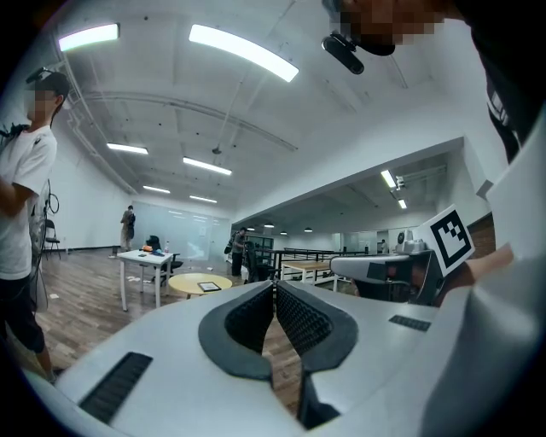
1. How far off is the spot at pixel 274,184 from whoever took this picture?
Estimated at 3.59 m.
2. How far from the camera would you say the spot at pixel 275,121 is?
It's roughly 2.32 m from the lens.
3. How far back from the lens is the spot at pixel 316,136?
Somewhere near 2.41 m.
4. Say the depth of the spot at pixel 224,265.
Maybe 5.60 m.
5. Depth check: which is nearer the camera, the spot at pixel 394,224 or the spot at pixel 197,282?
The spot at pixel 197,282 is closest.
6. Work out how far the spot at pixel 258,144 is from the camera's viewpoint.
Roughly 3.18 m from the viewpoint.
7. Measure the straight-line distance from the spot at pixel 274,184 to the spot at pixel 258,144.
approx 1.18 m
